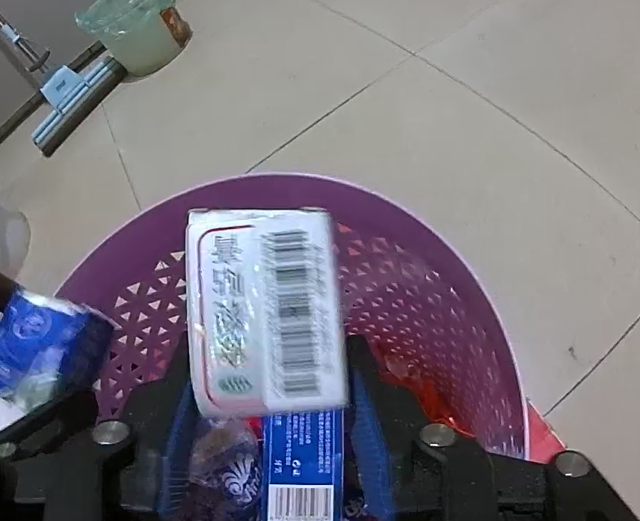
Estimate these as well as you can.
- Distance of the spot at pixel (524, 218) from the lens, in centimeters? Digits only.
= 59
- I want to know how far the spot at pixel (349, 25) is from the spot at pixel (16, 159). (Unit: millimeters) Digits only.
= 1056
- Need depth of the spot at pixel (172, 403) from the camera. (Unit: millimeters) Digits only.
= 86
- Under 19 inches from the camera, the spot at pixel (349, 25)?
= No
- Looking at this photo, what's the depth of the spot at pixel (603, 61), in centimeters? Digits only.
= 66
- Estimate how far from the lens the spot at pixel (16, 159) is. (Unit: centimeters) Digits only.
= 117
